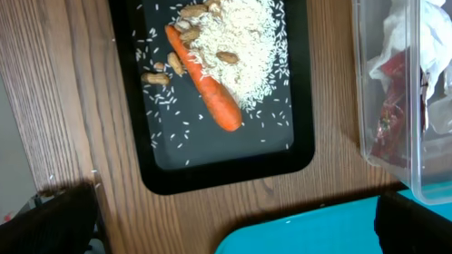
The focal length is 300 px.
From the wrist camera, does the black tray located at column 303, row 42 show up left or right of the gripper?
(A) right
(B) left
A

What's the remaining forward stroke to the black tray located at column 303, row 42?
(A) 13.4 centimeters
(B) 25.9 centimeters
B

